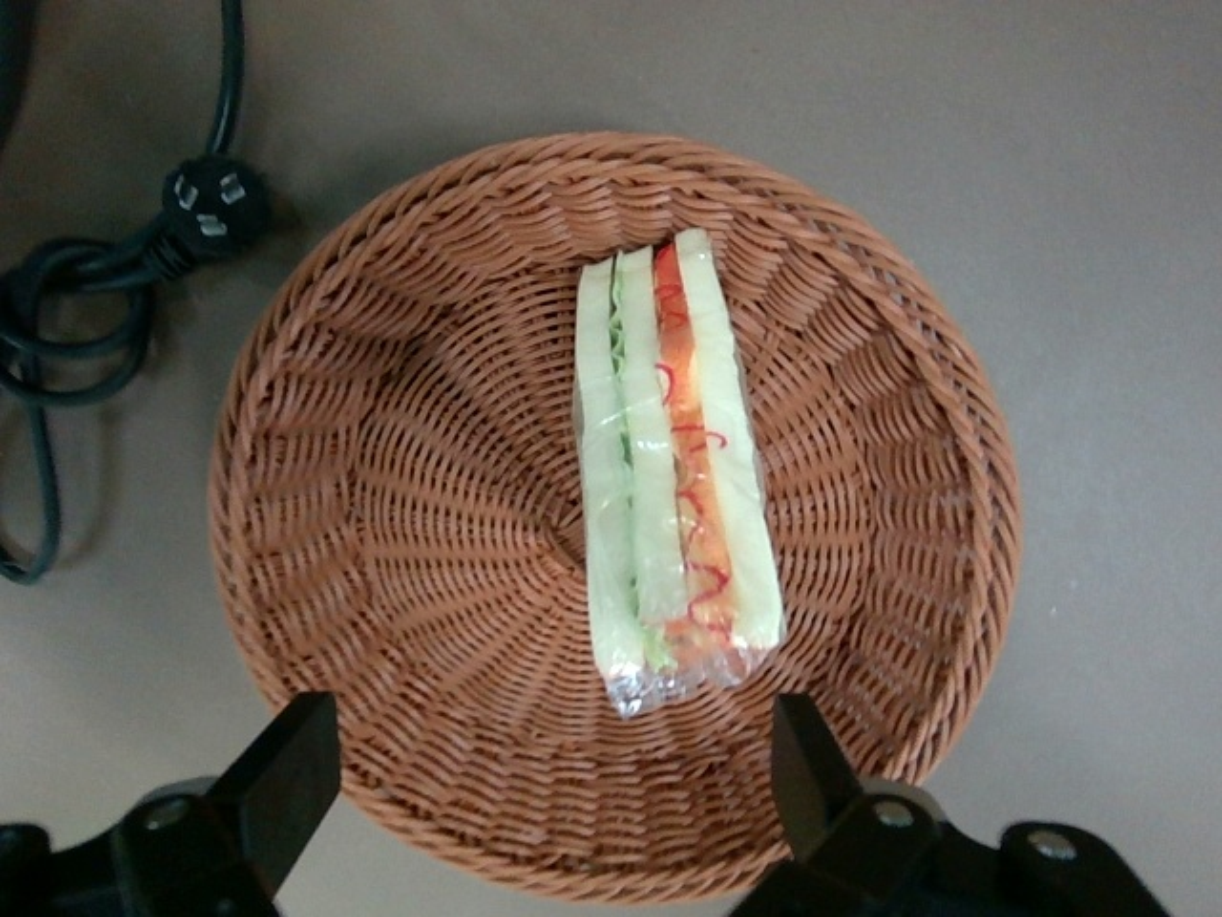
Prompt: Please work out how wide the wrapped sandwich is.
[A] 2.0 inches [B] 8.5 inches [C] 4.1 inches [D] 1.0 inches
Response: A

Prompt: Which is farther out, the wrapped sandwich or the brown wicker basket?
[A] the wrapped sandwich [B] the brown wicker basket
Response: B

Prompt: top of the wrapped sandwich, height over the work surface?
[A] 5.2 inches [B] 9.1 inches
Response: A

